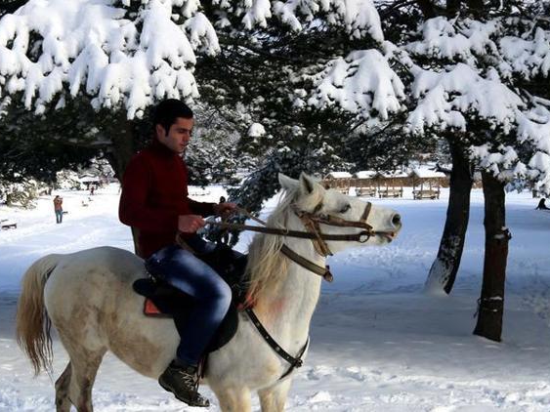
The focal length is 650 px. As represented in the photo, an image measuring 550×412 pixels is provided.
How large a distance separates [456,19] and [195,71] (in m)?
4.07

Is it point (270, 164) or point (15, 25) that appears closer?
point (15, 25)

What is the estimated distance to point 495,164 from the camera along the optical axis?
310 inches

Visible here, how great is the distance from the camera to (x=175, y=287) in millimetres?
4266

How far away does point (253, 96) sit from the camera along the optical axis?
10846 mm

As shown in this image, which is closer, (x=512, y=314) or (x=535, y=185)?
(x=535, y=185)

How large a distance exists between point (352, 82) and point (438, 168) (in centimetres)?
1016

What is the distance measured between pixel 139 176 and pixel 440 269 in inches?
496

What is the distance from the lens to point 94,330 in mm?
4713

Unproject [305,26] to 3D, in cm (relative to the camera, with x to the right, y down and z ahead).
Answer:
(43, -257, 938)

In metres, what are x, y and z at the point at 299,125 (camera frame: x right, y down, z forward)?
(0.39, -1.28, 10.41)

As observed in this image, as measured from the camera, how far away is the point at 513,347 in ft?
34.0

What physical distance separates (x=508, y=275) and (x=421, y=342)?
11343 millimetres

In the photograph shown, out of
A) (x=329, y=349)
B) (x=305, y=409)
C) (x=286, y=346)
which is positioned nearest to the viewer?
(x=286, y=346)

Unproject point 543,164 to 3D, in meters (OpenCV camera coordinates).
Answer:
(2.98, -0.46, 7.33)

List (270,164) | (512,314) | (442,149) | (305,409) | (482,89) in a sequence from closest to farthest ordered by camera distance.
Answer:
(305,409) → (482,89) → (512,314) → (270,164) → (442,149)

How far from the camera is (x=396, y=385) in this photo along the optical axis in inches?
301

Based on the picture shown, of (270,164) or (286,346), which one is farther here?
(270,164)

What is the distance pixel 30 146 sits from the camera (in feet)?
33.0

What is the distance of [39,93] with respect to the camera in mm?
7169

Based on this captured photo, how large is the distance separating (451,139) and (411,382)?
317 centimetres

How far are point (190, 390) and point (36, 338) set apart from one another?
5.46 ft

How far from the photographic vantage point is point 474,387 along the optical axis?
7.62 meters
